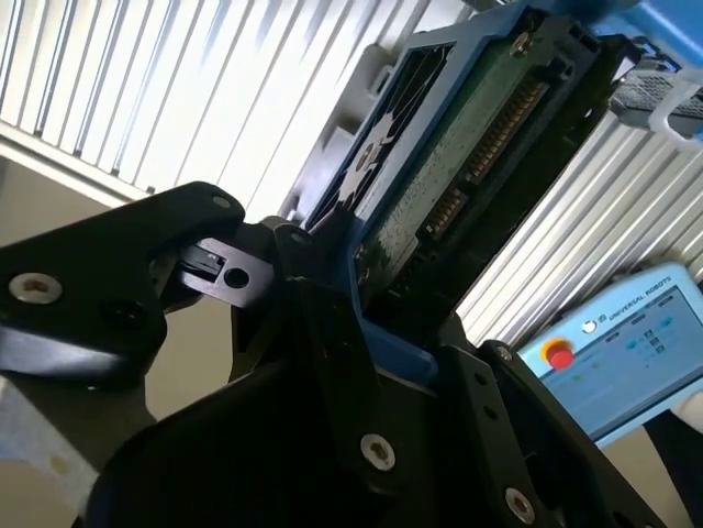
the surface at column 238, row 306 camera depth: 4.4 inches
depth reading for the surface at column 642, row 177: 18.5 inches
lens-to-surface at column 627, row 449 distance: 66.7 inches
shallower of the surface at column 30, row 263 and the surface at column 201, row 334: The surface at column 30, row 263
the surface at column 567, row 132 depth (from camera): 4.1 inches
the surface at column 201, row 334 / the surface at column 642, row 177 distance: 56.0 inches
